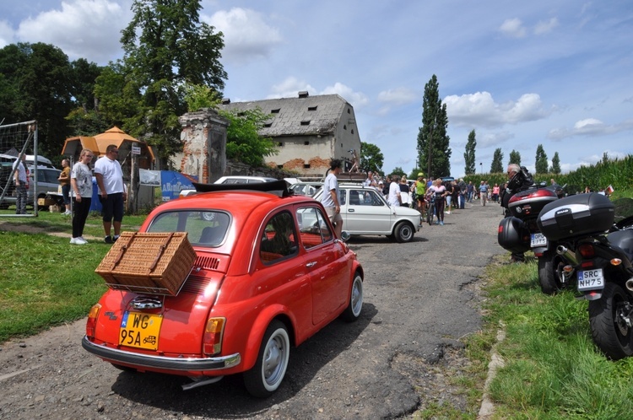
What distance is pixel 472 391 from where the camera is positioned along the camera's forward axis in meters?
3.67

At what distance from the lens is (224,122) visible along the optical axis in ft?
50.2

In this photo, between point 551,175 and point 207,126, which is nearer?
point 207,126

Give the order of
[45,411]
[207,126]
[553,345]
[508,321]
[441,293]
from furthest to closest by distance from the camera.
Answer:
[207,126]
[441,293]
[508,321]
[553,345]
[45,411]

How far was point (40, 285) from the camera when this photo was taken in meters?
6.28

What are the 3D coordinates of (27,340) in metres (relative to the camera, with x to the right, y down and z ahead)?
(-3.14, 1.42, 4.80)

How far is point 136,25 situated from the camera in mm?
31000

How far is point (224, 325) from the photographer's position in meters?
3.13

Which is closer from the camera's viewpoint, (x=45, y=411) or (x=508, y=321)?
(x=45, y=411)

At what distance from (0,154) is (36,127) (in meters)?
1.96

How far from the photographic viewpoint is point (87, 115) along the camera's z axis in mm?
36656

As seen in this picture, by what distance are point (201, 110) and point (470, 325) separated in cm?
1180

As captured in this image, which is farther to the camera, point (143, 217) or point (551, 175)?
point (551, 175)

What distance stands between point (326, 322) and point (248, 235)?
58.1 inches

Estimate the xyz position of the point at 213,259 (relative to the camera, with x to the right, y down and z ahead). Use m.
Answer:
(-0.82, 0.39, 3.53)

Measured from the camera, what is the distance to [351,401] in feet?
11.5

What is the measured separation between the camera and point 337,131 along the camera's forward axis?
47.0 meters

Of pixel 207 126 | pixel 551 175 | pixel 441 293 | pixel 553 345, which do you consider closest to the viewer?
pixel 553 345

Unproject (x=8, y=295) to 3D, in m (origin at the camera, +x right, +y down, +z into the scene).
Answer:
(-4.05, 1.12, 5.80)

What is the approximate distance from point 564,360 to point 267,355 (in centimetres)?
249

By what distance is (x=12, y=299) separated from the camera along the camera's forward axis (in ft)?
18.7

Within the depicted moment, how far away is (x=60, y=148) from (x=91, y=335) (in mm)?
50800

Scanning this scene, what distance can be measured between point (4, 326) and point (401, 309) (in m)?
4.75
